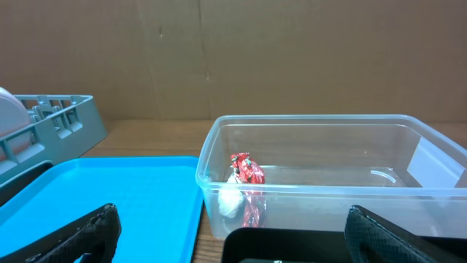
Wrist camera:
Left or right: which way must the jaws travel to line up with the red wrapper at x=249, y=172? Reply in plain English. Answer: Right for the red wrapper at x=249, y=172.
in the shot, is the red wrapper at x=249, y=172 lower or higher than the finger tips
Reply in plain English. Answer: The red wrapper at x=249, y=172 is higher in the shot.
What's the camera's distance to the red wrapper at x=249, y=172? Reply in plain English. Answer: Estimated at 36.5 centimetres.
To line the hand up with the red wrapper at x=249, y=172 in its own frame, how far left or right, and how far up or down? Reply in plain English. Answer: It's 2.6 centimetres to the right and 13.9 centimetres down.
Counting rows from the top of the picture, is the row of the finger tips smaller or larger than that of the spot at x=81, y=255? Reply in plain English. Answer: The row number is smaller for the finger tips.
